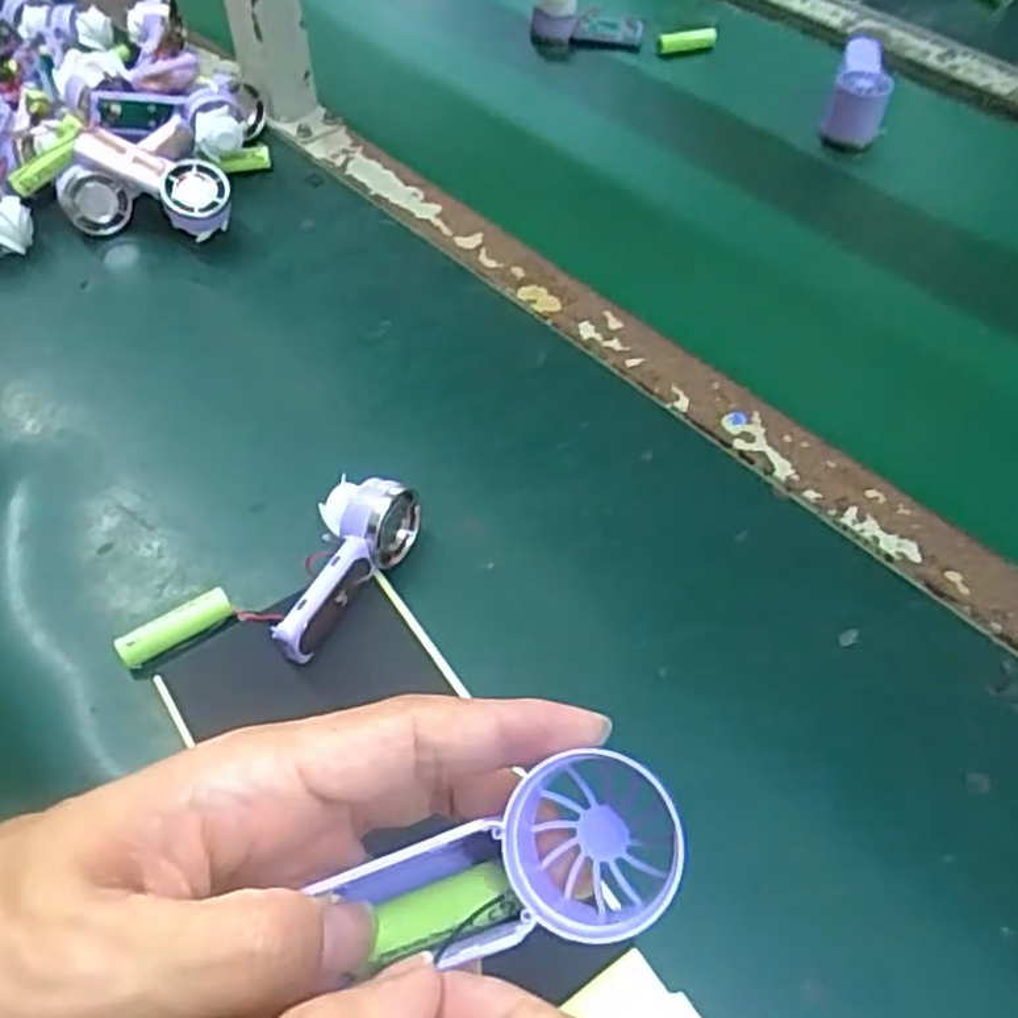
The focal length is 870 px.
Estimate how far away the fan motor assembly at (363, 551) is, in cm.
39.2
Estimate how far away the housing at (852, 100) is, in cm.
64.7
